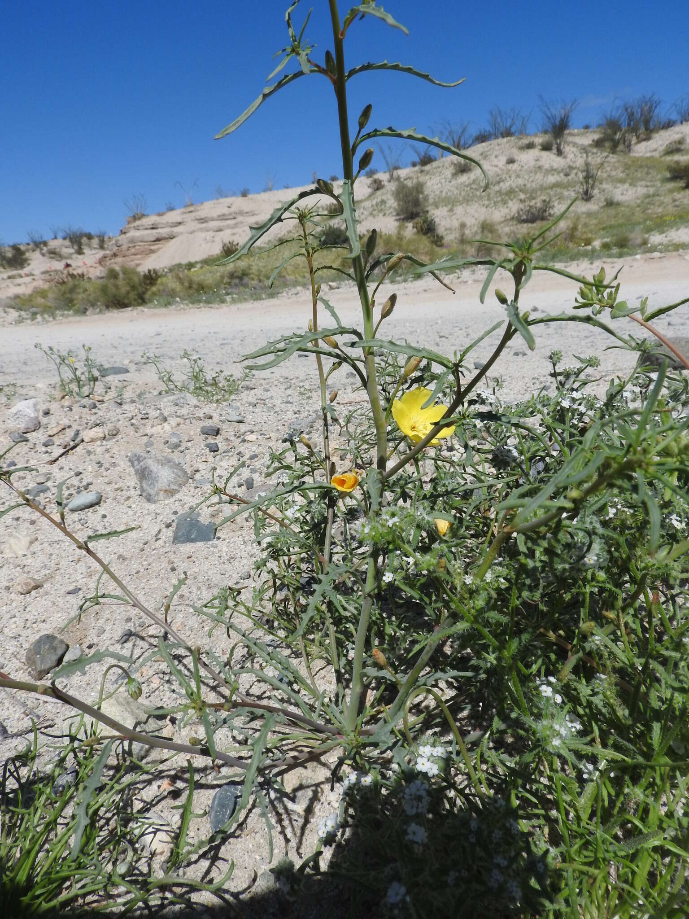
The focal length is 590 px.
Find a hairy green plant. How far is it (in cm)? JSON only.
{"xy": [195, 378], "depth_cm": 77.7}
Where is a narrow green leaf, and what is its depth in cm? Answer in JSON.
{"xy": [422, 140], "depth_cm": 26.7}
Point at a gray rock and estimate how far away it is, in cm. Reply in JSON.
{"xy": [158, 475], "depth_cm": 58.0}
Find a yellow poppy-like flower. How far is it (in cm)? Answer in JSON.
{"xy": [419, 416], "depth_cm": 34.1}
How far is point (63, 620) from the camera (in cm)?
44.3
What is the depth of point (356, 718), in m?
0.337
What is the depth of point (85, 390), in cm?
79.0
